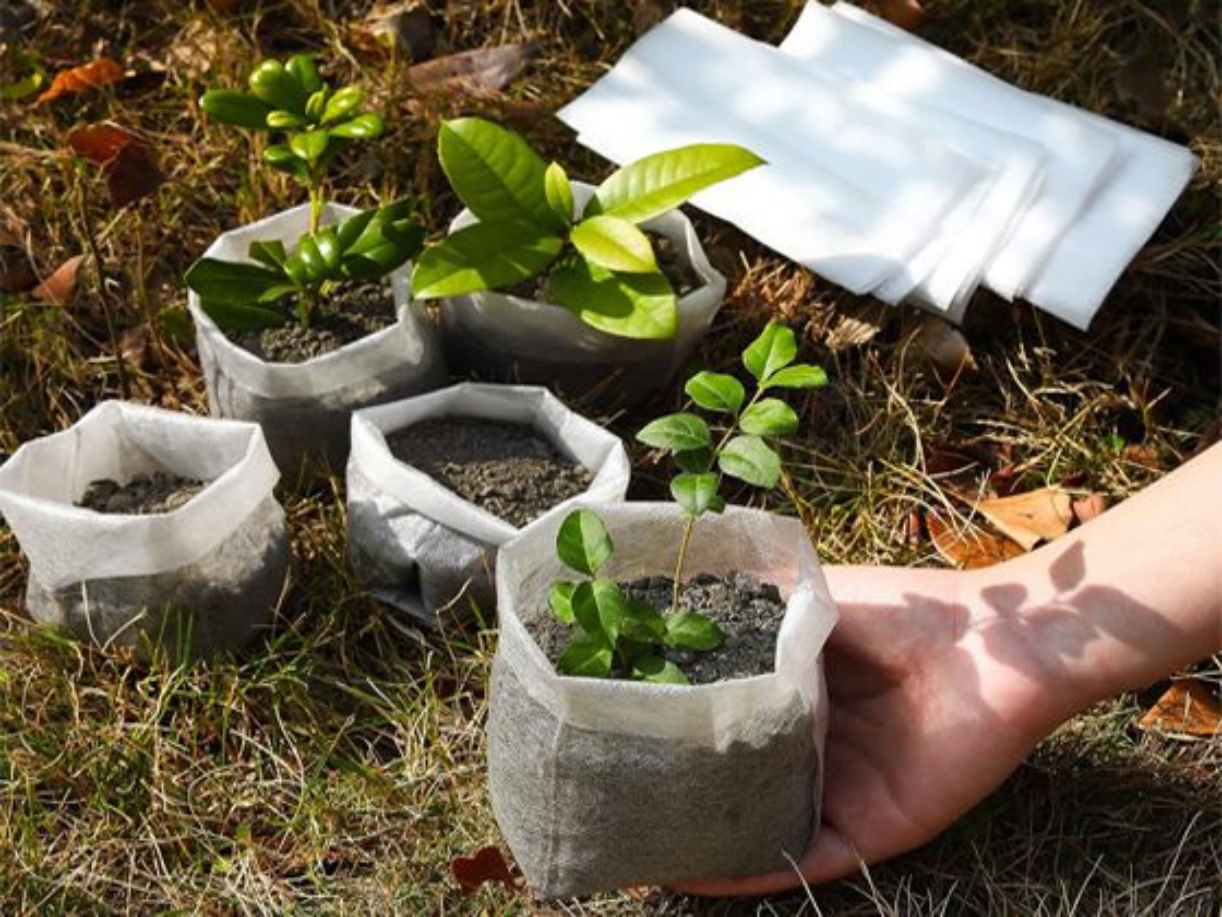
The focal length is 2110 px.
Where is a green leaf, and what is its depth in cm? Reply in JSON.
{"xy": [668, 180], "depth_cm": 76.9}
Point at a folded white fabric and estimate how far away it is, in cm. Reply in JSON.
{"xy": [804, 140], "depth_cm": 85.6}
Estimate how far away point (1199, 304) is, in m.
0.85
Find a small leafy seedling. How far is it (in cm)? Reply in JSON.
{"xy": [557, 232], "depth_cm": 79.4}
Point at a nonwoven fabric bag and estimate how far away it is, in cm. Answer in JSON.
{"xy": [660, 736], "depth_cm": 60.1}
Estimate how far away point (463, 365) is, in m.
0.82
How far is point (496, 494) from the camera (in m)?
0.74
